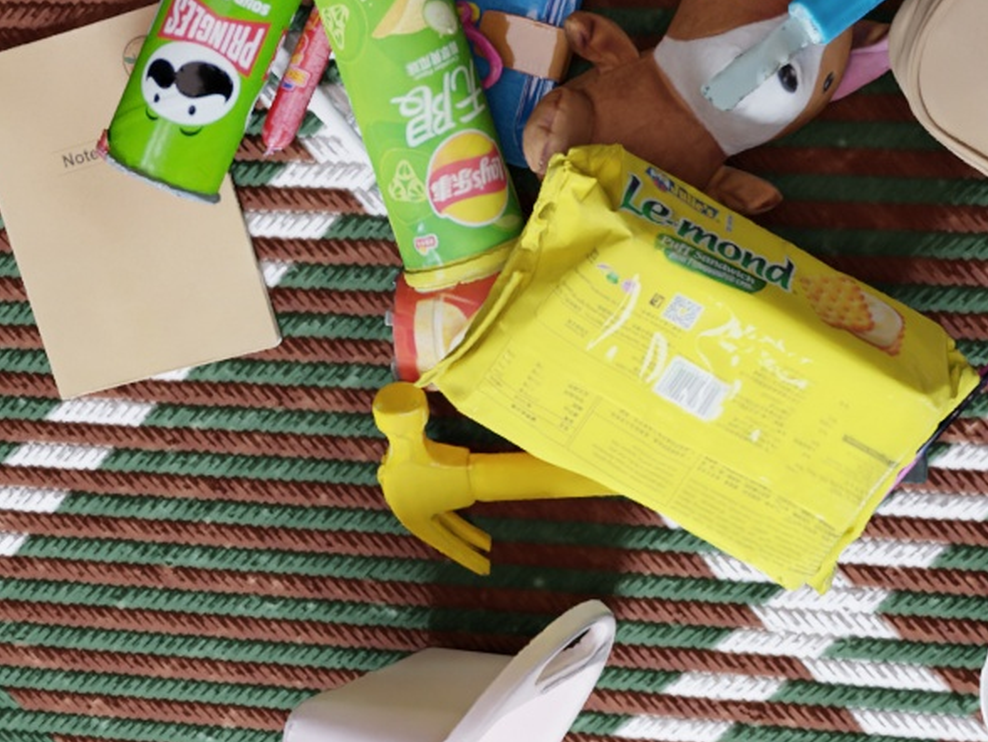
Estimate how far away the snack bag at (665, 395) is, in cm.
76.2
